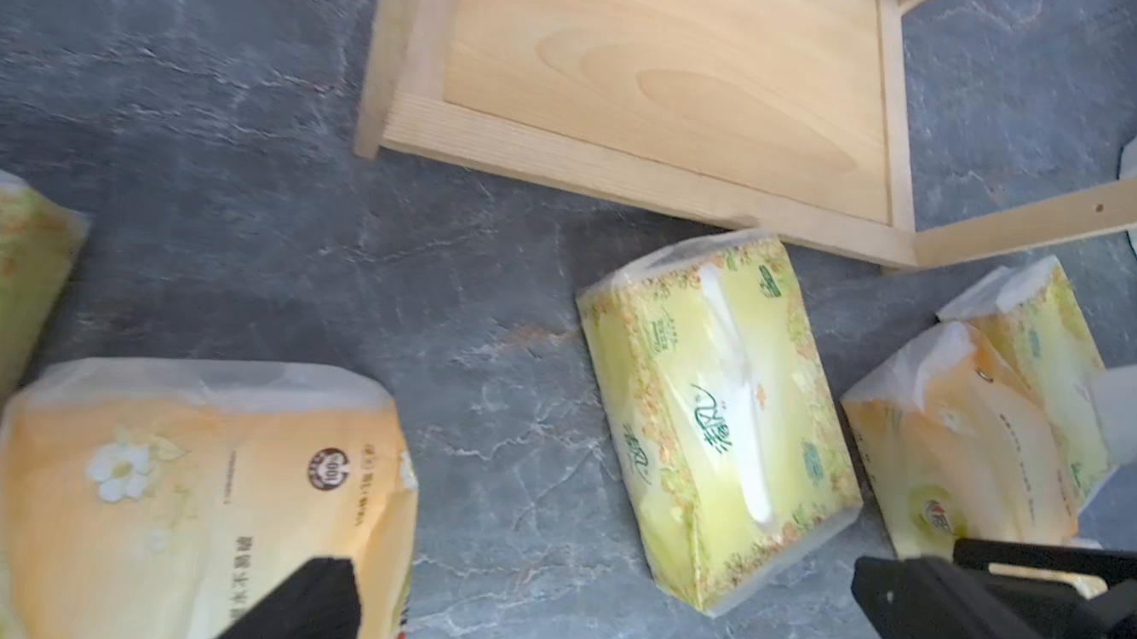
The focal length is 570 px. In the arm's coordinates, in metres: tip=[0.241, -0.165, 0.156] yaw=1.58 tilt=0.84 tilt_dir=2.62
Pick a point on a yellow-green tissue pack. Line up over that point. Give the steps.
Yellow-green tissue pack: pixel (740, 480)
Where the gripper would land: (429, 485)
Error right in the picture ~ 0.113 m
Error up in the picture ~ -0.001 m
Picture right, in the arm's axes = (cos(yaw), sin(yaw)) = (cos(1.58), sin(1.58)) = (-0.009, 1.000)
Picture up, in the arm's axes = (-sin(yaw), cos(yaw)) = (-1.000, -0.009)
Move = error right * picture right + error up * picture up = 0.113 * (-0.009, 1.000) + (-0.001) * (-1.000, -0.009) = (0.000, 0.113) m
Goal = tip + move = (0.241, -0.165) + (0.000, 0.113) = (0.241, -0.052) m
Distance to move = sqrt(0.000**2 + 0.113**2) = 0.113 m
Lined up before the move (within 0.02 m)? 0.113 >= 0.02, so no
